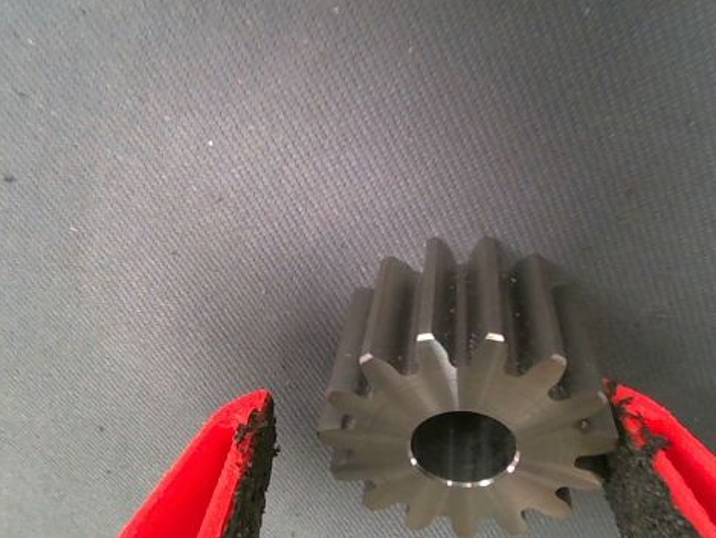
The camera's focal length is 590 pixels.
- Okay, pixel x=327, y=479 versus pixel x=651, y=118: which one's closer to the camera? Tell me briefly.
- That would be pixel x=651, y=118.
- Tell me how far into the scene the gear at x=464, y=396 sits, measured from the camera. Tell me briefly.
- Roughly 75 mm from the viewpoint.
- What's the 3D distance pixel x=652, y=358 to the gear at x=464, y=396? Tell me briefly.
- Estimated: 41 mm.
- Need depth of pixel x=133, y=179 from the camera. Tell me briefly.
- It's roughly 92 mm from the lens.
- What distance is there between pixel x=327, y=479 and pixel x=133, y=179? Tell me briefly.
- About 73 mm.
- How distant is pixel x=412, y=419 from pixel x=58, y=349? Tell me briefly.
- Looks like 75 mm.
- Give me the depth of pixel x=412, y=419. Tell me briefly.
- Maybe 79 mm.
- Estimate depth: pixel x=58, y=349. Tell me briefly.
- Around 116 mm.
